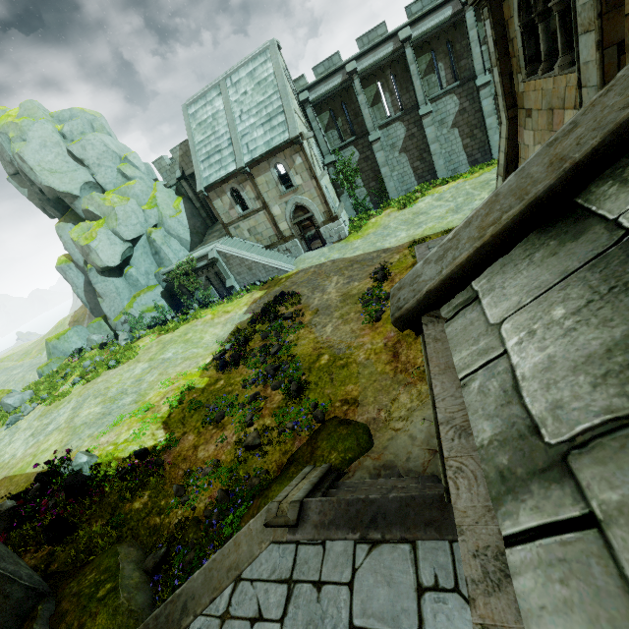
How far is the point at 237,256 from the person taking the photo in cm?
2394

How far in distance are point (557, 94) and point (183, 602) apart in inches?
488

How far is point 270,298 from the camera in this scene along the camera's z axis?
20.1 m

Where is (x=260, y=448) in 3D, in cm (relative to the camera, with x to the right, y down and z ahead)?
(-159, 399, 936)

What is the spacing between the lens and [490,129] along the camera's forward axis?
2153 centimetres

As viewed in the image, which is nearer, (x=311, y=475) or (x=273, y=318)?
(x=311, y=475)

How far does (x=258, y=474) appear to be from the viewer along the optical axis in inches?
340

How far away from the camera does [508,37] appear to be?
8328mm

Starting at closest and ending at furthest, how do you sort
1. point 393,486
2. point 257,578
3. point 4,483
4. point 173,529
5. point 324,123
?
point 257,578
point 393,486
point 173,529
point 4,483
point 324,123

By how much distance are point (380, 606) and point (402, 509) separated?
1.29 m

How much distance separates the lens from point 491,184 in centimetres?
1820

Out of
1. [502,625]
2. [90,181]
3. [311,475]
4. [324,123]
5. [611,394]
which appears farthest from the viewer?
[90,181]

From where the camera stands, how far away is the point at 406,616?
13.5ft

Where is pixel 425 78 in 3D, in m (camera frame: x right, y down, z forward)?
(7.53, -16.09, 21.41)

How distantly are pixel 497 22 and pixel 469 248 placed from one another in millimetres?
9756

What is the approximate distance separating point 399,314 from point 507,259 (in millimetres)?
871

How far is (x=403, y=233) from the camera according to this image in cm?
1906

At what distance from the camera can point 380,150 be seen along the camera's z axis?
77.4 ft

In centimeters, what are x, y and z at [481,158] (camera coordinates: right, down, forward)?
(1210, -1131, 2284)

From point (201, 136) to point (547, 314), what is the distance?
27.5 m

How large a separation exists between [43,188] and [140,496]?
28116mm

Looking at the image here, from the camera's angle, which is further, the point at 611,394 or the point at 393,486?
the point at 393,486

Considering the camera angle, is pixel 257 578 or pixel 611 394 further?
pixel 257 578
